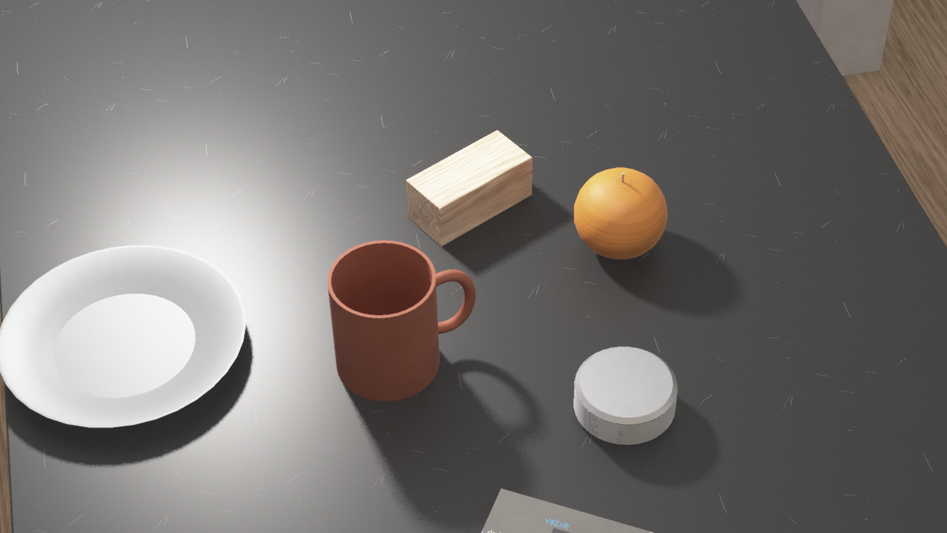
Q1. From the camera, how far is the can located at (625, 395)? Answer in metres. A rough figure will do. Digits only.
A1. 1.4

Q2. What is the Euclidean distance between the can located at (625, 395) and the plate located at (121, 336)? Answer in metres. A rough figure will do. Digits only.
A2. 0.4

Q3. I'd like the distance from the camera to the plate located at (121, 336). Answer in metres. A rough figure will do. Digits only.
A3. 1.5

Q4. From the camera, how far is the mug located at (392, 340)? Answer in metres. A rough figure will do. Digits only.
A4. 1.4

